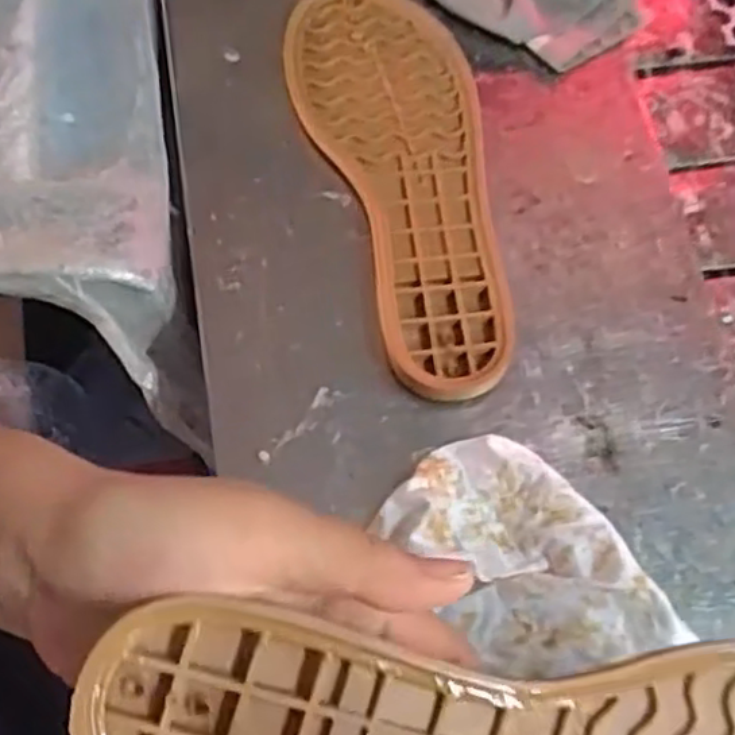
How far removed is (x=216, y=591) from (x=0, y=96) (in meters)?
0.363

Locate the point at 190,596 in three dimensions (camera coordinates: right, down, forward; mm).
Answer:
(-42, 55, 199)

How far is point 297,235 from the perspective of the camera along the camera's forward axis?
43.4cm

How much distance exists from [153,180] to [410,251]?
131mm

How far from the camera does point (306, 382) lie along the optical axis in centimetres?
39.6

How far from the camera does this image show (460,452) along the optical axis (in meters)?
0.384

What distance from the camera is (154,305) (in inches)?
16.81

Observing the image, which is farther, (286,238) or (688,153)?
(688,153)

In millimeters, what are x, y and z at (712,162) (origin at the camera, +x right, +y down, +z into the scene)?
(183, -104, 500)

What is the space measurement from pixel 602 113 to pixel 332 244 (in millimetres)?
159

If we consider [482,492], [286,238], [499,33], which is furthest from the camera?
[499,33]

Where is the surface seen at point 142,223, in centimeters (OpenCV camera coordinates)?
(-10.8, -6.5, 42.7)

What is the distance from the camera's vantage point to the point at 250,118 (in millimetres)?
468

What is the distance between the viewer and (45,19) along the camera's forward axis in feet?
1.611

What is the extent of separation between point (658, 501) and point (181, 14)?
1.171ft

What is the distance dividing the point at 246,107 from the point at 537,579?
281mm

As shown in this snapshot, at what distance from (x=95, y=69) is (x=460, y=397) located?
0.261 metres

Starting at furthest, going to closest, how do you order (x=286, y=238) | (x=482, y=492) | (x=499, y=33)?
(x=499, y=33)
(x=286, y=238)
(x=482, y=492)

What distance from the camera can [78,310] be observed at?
415 millimetres

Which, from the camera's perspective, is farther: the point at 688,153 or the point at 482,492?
the point at 688,153

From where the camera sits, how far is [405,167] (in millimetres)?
447

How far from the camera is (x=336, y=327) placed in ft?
1.336
